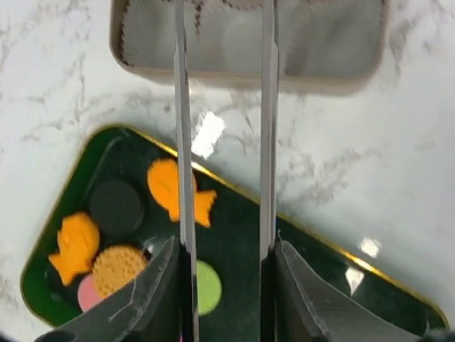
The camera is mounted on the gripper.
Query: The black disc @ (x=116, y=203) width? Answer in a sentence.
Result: I'd put it at 46 mm.
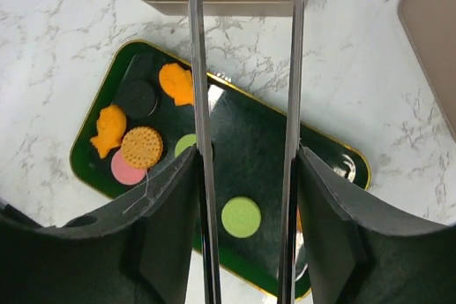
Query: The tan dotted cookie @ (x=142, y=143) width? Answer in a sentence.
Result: I'd put it at 48 mm.
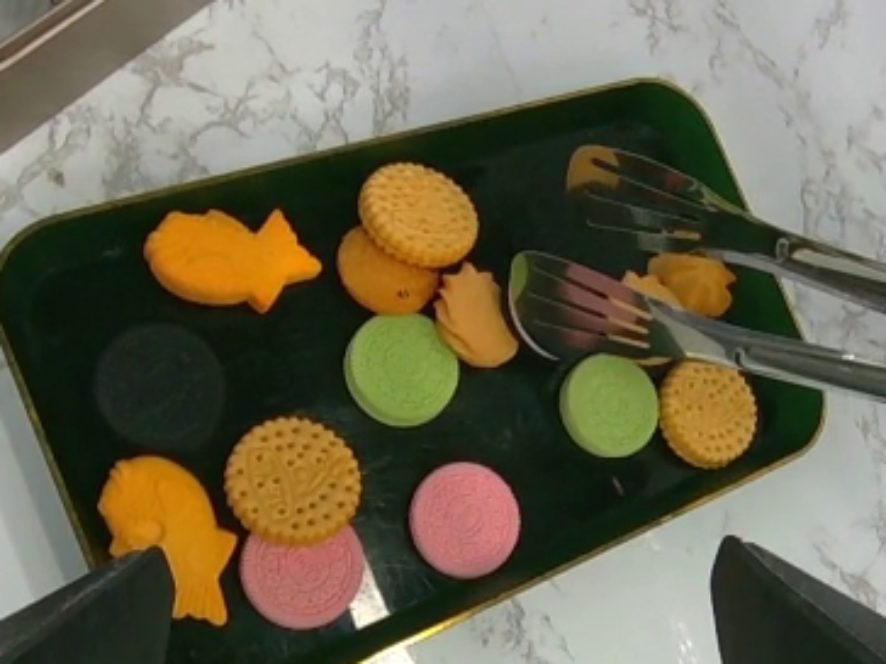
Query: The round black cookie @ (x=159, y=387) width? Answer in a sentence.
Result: I'd put it at 45 mm.
